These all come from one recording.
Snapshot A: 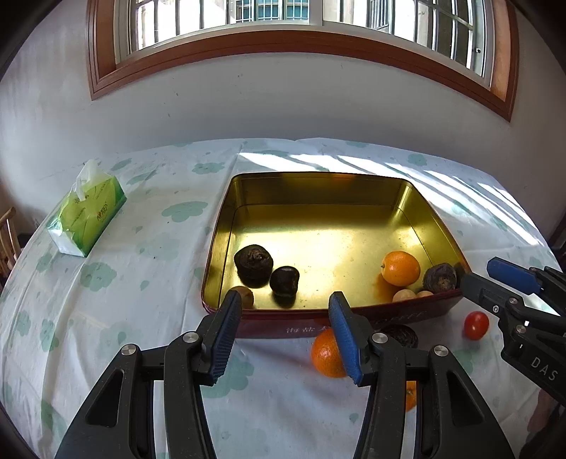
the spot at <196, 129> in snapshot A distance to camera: 55.9 cm.
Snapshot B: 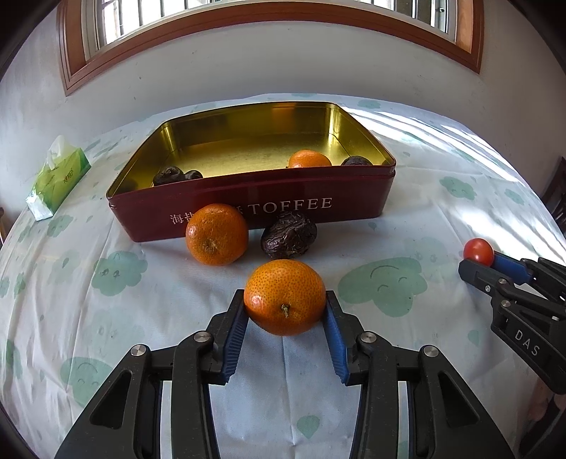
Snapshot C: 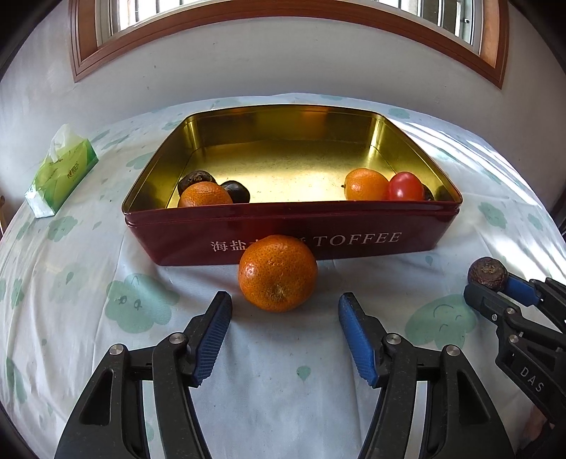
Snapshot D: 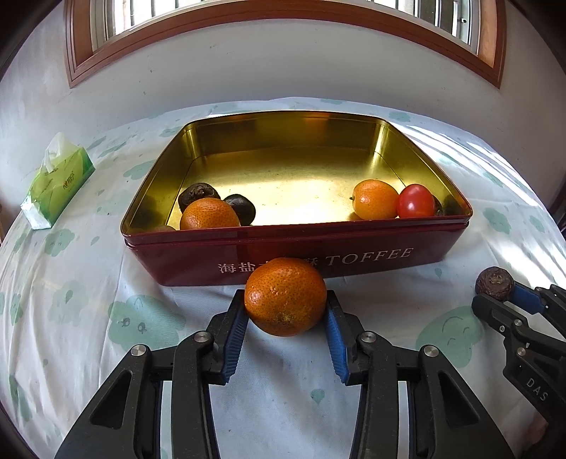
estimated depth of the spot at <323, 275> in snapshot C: 13.7 cm.
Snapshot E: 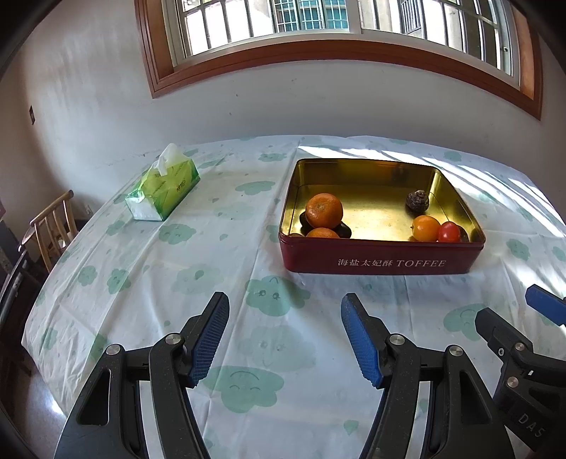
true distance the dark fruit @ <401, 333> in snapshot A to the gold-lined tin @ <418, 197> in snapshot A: 17.9 cm.
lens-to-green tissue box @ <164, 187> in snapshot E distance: 33.1 cm.
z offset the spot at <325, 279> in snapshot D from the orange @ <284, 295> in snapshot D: 4.4 cm.
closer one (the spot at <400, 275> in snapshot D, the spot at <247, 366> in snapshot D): The spot at <247, 366> in snapshot D.
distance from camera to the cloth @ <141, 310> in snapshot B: 12.2 cm.
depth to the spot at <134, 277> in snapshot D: 13.5 cm.
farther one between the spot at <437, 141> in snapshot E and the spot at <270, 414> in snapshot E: The spot at <437, 141> in snapshot E.
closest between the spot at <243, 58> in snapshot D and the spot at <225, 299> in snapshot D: The spot at <225, 299> in snapshot D.
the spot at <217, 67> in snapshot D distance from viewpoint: 42.5 cm.
